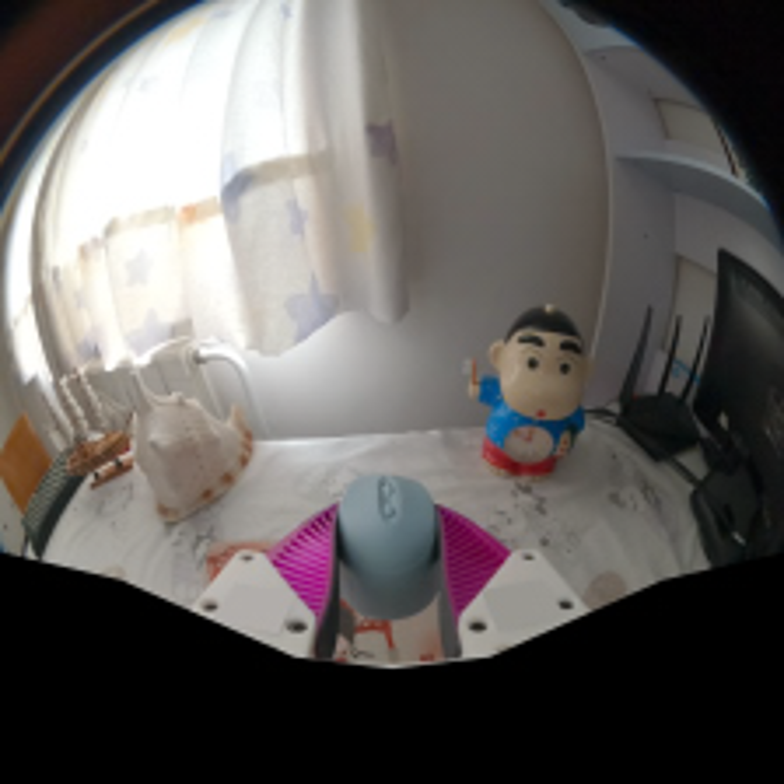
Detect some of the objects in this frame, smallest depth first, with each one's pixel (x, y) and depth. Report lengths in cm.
1. cartoon boy figurine: [533, 397]; 29.5 cm
2. large conch seashell: [190, 456]; 32.6 cm
3. white radiator: [180, 365]; 56.3 cm

